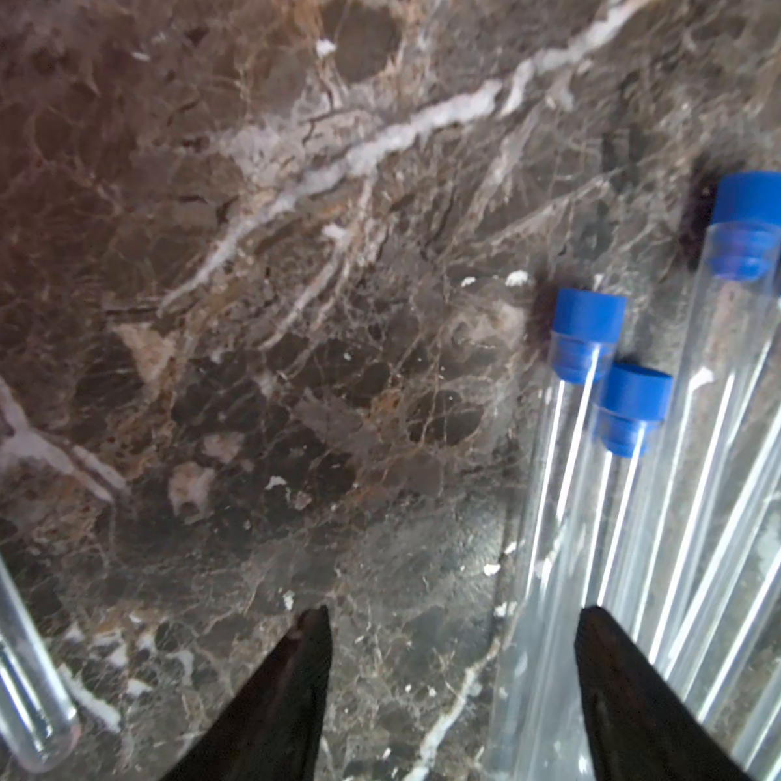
Input: How do I reposition the tool tip sideways and up or down so it's aimed at the blue stopper at 752,202? (Unit: inches)
Output: right: 2.6 inches and up: 3.0 inches
Input: depth from camera for the blue stopper at 752,202
(Unit: inches)
Output: around 3.7 inches
